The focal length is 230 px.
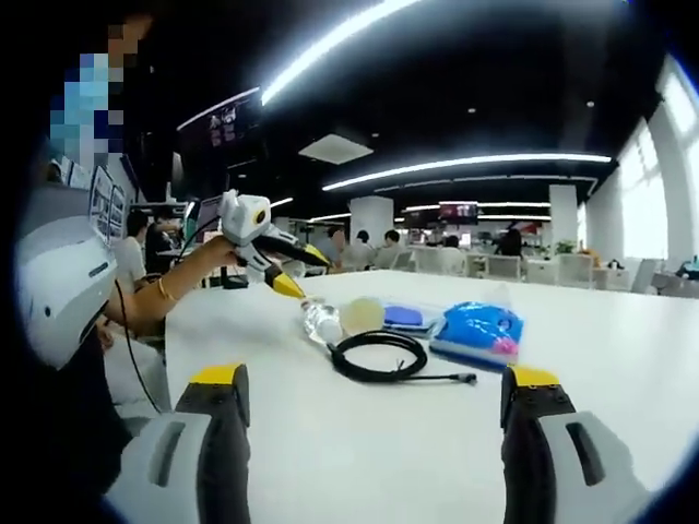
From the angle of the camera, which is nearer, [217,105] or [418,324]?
[418,324]

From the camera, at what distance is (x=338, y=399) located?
206 mm

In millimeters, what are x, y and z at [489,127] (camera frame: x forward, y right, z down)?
(2697, 1762, -2077)

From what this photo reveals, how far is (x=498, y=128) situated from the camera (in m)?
2.66

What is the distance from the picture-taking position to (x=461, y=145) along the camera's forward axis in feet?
11.43

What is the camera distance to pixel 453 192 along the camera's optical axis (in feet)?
16.85

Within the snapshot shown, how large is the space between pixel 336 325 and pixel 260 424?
19.0 centimetres

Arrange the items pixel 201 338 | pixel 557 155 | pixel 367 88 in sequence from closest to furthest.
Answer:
pixel 201 338 → pixel 367 88 → pixel 557 155

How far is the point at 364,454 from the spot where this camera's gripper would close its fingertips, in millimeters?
90

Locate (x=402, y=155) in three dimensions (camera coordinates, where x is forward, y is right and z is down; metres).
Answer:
(4.157, 0.591, -2.155)

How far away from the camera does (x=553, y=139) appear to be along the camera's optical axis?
8.048 ft

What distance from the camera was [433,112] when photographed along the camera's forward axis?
8.542ft

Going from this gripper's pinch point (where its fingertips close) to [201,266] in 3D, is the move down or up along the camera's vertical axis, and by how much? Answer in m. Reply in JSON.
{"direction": "up", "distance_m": 0.053}

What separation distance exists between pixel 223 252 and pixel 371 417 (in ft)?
1.11

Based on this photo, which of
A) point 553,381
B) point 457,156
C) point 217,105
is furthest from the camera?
point 457,156

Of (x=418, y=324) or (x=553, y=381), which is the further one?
(x=418, y=324)

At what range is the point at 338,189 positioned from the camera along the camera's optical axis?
528.8 cm

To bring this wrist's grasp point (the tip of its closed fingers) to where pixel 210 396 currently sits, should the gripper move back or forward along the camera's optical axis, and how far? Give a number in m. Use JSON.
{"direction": "back", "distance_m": 0.064}

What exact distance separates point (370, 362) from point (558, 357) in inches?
11.11

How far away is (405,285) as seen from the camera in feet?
2.83

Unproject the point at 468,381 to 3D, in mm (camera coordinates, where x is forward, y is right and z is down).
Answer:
(226, 109, 133)

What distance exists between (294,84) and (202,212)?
2.09 metres

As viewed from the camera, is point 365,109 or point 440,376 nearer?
point 440,376

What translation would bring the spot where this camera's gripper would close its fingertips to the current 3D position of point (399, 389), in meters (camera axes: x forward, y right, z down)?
(0.099, 0.018, 0.080)

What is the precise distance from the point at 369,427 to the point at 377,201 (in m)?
5.29

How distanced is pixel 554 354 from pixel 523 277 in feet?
9.43

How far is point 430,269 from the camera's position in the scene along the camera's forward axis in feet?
9.56
